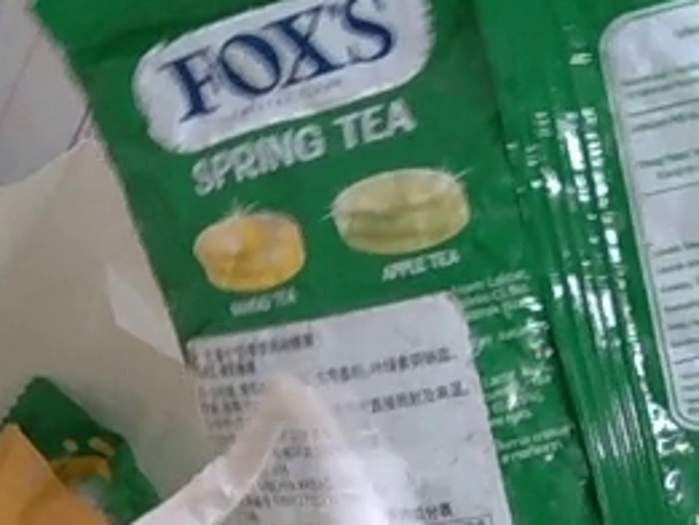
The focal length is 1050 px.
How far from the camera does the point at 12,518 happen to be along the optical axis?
0.816ft

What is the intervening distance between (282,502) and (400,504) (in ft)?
0.055

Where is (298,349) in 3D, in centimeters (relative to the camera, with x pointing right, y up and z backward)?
(-0.7, -1.3, -14.9)

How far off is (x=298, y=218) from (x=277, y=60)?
0.069ft

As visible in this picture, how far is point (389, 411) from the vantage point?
14.6 centimetres

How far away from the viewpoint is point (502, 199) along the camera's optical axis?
5.51 inches

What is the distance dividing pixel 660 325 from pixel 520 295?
0.020m

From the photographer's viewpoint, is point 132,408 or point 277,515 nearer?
point 277,515

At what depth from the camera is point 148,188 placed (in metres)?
0.153

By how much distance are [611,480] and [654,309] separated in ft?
0.081

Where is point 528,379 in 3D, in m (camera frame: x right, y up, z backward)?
(0.025, -0.016, -0.143)

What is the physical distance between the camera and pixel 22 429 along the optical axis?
0.267 m

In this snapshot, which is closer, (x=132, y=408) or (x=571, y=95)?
(x=571, y=95)

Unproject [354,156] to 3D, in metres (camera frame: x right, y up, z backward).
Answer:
(0.001, 0.014, -0.142)

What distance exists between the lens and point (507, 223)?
14.0cm

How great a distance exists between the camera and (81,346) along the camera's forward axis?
0.887 ft

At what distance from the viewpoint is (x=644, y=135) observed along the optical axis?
0.139m

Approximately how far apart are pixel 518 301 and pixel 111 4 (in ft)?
0.221

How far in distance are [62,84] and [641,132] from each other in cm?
50.4

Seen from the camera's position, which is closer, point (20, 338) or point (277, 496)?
point (277, 496)

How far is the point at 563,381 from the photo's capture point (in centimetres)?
14.3
